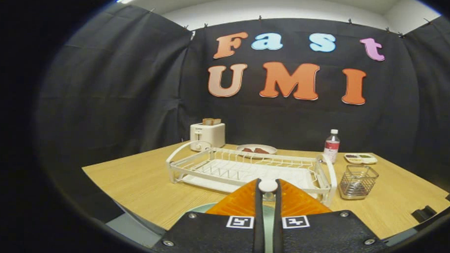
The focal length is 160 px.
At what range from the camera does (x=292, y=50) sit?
819 millimetres

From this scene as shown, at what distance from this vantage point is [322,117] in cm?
77.9

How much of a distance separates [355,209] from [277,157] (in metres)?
0.346

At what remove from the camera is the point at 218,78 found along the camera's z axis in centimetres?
105.4

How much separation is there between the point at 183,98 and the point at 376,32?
1.564 meters

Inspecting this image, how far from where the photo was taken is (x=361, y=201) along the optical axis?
0.863 feet

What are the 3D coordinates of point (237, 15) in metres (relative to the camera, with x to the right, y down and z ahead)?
(0.033, -1.055, 1.031)

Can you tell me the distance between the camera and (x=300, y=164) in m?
0.585

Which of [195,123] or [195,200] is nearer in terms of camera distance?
[195,200]

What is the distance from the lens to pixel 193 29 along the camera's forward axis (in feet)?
3.964

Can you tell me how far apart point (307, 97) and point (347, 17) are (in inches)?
35.09

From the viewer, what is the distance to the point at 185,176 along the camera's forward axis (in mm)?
472

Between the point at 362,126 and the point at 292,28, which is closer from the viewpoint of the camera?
the point at 362,126

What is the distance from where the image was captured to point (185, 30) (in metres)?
1.114

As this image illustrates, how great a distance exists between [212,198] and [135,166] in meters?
0.347

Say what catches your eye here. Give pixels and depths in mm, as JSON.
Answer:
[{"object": "dish rack", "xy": [244, 169], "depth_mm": 570}]

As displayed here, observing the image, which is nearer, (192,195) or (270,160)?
(192,195)

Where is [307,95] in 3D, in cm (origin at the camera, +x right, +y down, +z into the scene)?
(45.7, -20.8, 81.0)
